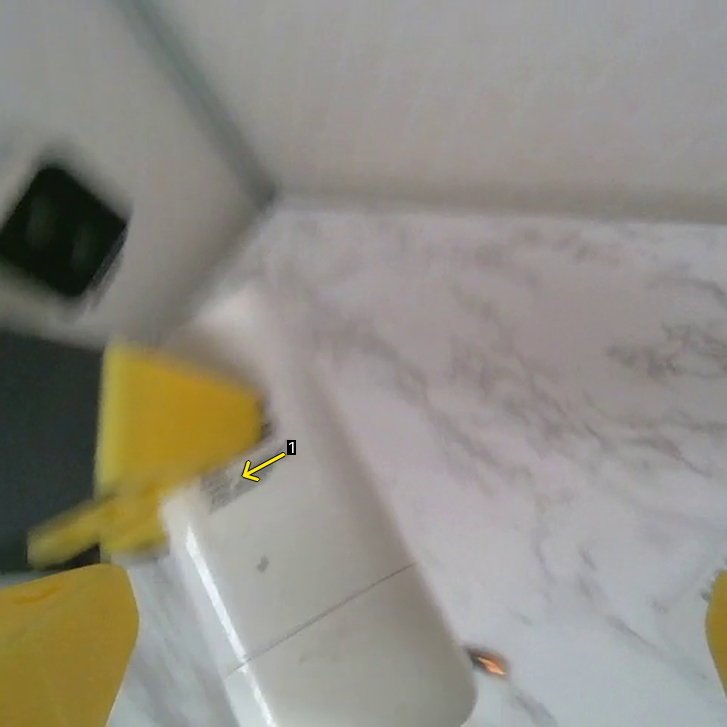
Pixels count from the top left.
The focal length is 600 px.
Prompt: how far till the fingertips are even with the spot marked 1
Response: 0.057 m

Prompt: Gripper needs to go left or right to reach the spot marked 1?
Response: left

